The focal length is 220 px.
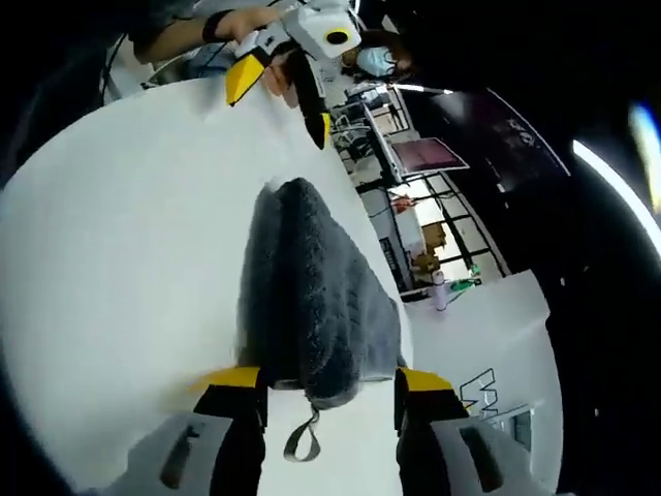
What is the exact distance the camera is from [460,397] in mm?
2036

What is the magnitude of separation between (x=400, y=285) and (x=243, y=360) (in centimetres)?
271.3

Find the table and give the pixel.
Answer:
[103,258]

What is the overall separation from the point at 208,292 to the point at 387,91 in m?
6.598

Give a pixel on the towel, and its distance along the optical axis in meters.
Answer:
(310,299), 0.132 meters

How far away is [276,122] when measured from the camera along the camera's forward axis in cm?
23.2

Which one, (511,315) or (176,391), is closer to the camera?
(176,391)

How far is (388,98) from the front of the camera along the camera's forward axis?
4508mm

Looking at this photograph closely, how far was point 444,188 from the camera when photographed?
462.3 cm

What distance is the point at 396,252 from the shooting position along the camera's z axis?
2.275 m

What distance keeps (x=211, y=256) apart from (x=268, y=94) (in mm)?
261

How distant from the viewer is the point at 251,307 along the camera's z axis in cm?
13.6

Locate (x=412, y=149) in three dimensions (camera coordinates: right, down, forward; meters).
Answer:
(0.316, -0.457, 0.722)

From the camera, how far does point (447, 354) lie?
7.738ft

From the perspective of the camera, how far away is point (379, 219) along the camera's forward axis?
2276 millimetres

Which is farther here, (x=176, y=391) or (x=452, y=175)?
(x=452, y=175)

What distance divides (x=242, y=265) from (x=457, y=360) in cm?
296.3

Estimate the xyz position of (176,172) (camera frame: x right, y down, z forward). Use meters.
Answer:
(-0.092, -0.055, 0.095)

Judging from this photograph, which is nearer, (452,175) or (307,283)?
(307,283)
